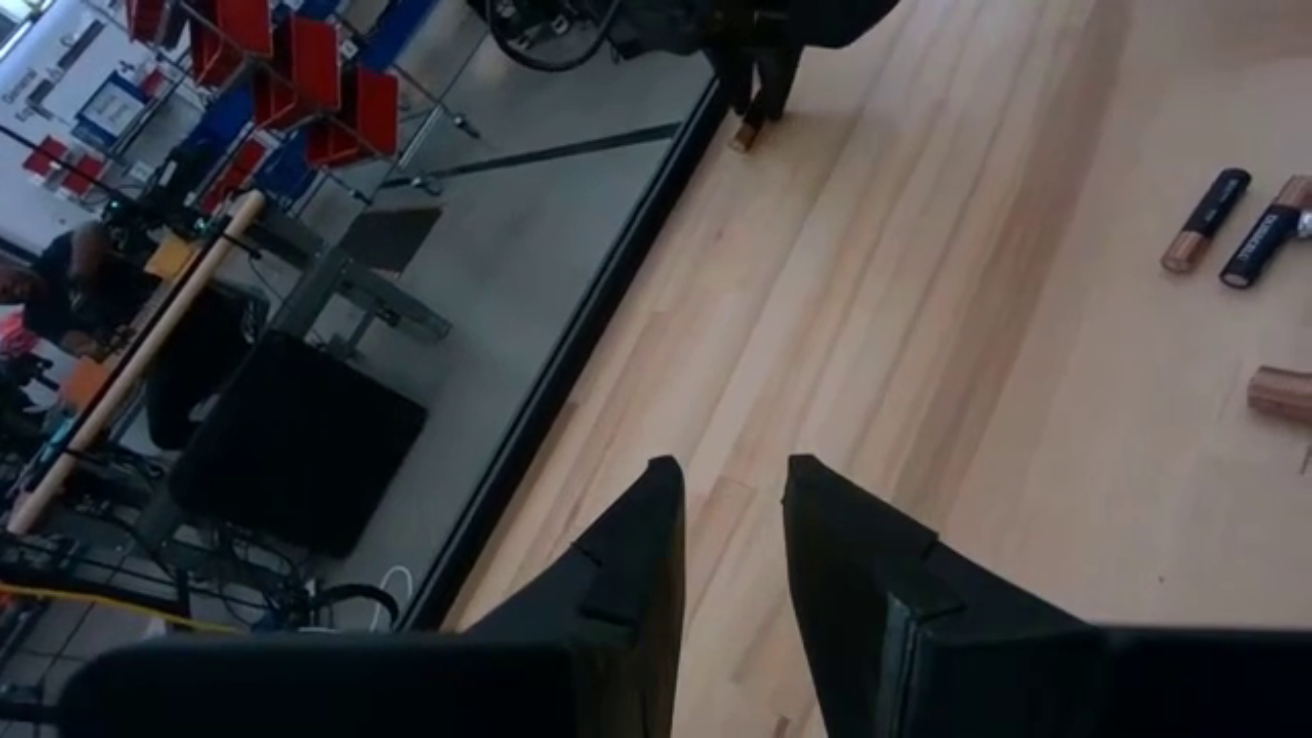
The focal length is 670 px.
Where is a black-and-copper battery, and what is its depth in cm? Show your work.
Location: (1192, 244)
Edge pixels: (1173, 271), (1240, 171)
Size in pixels = √((1240 − 1173)² + (271 − 171)²) = 120 px
Real size ≈ 4.4 cm
Depth = focal length × real size ÷ size in pixels = 670 × 4.4 ÷ 120 = 24.6 cm
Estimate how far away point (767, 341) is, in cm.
36.7
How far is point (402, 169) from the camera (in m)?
3.897
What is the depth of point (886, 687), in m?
0.065
